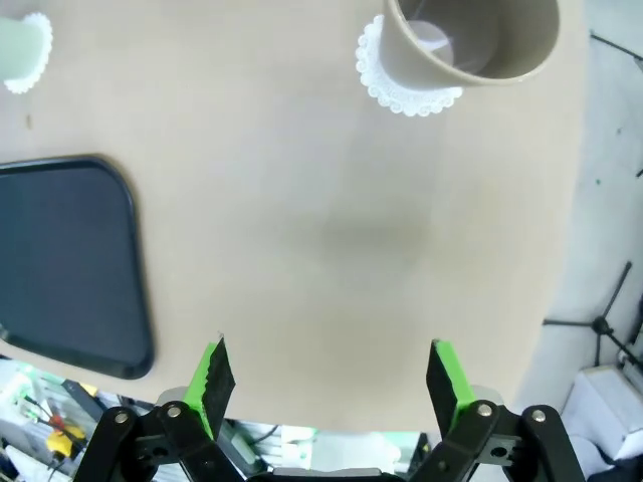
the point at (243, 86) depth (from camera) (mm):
285
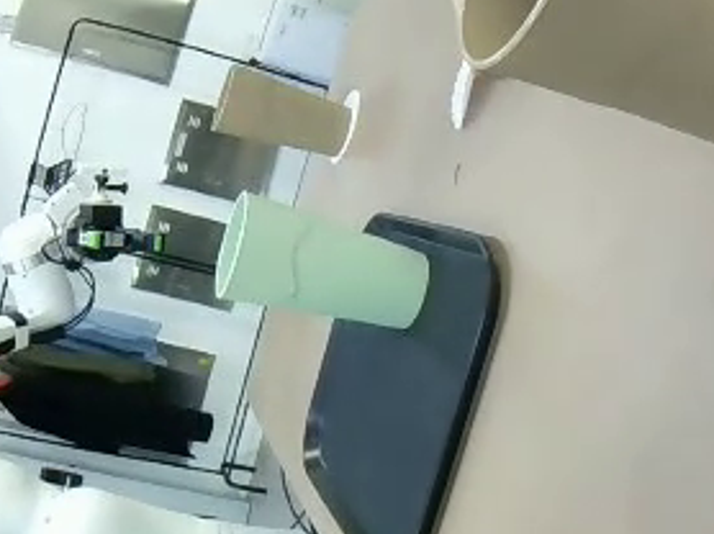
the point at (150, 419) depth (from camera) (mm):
4364
